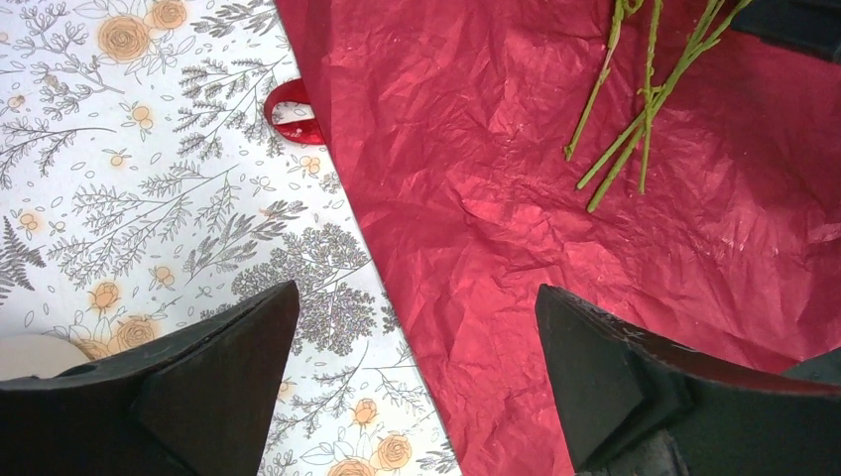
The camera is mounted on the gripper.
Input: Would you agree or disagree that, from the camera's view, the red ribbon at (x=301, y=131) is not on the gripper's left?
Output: disagree
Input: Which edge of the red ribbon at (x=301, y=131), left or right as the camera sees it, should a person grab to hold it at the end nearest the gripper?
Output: right
